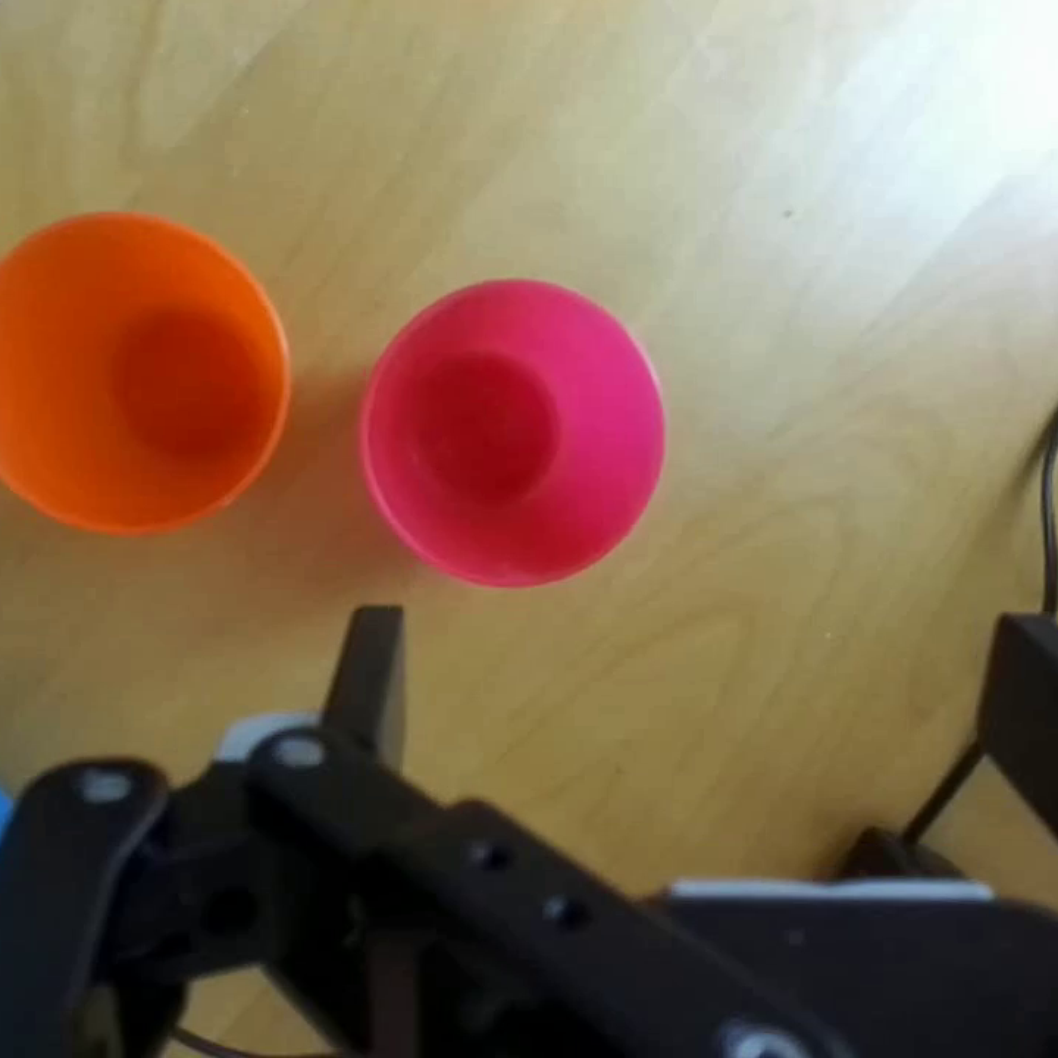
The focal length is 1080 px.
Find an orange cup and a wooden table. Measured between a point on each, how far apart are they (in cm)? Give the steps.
Orange cup: pixel (125, 376), depth ≈ 33.4 cm
Wooden table: pixel (867, 485), depth ≈ 36.6 cm
Difference across the image ≈ 24.3 cm
Depth difference = 36.6 − 33.4 = 3.2 cm
Distance = √(difference across the image² + depth difference²) = √(24.3² + 3.2²) = 24.5 cm
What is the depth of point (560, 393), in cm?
33.6
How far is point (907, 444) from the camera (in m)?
0.365
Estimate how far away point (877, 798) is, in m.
0.383
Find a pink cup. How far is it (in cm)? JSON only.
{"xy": [513, 432], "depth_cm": 34.3}
